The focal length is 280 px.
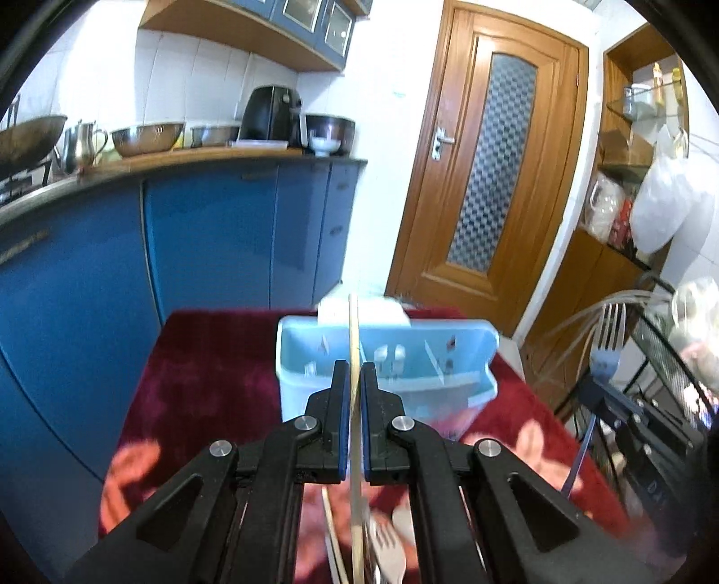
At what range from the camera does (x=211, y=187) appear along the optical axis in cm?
54.0

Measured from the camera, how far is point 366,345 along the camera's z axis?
0.772ft

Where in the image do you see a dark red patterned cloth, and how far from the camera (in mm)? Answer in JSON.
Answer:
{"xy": [202, 373], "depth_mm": 305}

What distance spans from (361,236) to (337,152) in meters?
0.541

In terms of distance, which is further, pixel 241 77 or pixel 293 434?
pixel 241 77

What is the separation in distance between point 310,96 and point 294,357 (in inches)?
65.99

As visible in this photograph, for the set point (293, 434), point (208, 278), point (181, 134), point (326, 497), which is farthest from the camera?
point (181, 134)

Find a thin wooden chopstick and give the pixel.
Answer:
(353, 327)

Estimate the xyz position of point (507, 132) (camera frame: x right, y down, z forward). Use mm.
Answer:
(774, -870, 1090)

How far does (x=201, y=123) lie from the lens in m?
0.851

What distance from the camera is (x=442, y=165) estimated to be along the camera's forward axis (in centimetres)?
128.4

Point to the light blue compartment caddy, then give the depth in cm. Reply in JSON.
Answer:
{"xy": [476, 359], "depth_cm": 25.8}

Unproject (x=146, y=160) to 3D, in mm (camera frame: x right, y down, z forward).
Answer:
(-379, -249, 337)

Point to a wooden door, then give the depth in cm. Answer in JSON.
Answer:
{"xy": [489, 179], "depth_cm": 123.9}

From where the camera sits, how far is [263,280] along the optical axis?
90.8 centimetres

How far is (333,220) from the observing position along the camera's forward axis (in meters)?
1.326

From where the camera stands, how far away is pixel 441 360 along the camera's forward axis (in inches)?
10.32

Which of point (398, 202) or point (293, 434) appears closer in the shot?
point (293, 434)

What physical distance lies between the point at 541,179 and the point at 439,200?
0.598 m

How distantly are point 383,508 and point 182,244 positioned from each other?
61.0cm

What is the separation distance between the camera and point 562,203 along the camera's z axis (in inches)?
44.17
